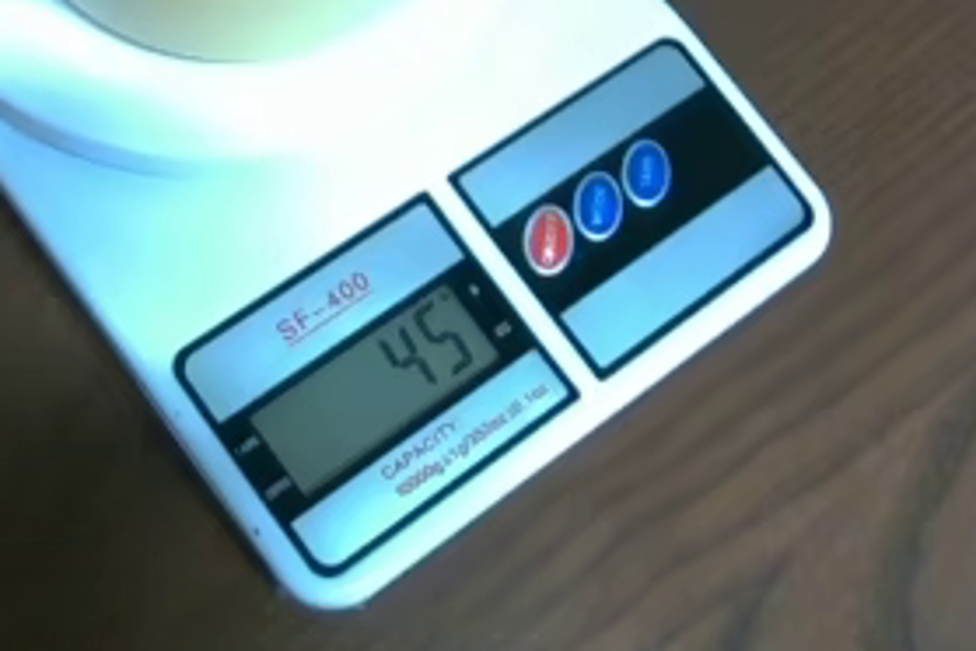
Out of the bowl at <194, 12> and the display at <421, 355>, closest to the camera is the bowl.
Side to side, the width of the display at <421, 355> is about 2.0 centimeters.
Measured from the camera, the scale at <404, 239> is 24.5 centimeters away.
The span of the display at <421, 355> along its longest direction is 5.1 centimeters.
